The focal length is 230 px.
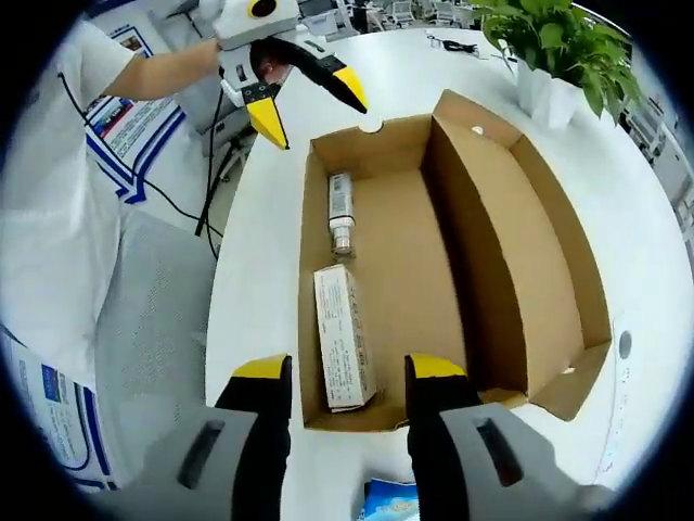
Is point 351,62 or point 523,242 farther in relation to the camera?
point 351,62

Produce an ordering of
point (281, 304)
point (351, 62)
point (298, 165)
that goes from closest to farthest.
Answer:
point (281, 304) < point (298, 165) < point (351, 62)

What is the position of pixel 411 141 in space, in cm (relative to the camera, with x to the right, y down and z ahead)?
(7.9, -14.4, 25.3)

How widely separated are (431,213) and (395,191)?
5.8 cm

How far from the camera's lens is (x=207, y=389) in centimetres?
23.8

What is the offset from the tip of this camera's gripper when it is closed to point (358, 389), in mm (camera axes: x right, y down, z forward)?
(-4, 43, 21)

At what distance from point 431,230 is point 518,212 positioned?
10.7 centimetres

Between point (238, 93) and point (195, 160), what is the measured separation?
191.2 centimetres

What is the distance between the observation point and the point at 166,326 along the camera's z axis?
0.24 meters

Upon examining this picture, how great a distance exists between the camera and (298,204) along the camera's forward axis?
1.090ft

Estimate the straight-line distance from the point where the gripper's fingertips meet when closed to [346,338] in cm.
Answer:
4.3

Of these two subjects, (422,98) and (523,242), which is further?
(422,98)

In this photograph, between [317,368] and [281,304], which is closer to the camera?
[317,368]

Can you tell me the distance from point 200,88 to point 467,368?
2167 mm

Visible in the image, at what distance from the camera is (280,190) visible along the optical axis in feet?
1.18

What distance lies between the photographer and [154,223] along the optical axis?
0.25 meters

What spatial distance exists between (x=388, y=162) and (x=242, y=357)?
12.67 inches

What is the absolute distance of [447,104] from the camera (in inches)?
8.19

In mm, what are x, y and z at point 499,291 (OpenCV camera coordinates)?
(115, 27, 145)

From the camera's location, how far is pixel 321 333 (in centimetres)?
17.4

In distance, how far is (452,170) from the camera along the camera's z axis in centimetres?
20.7

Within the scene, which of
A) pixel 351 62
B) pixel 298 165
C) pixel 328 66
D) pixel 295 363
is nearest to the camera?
pixel 328 66

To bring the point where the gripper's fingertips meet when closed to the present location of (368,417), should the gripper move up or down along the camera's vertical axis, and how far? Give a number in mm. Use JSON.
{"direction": "down", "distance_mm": 62}

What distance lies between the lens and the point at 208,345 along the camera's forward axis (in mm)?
270

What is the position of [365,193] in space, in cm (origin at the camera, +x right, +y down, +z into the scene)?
(2.4, -8.5, 30.1)

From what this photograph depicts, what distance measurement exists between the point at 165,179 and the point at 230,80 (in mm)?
1669

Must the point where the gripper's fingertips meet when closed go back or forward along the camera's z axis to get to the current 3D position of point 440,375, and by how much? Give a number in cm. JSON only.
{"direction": "back", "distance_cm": 5.1}
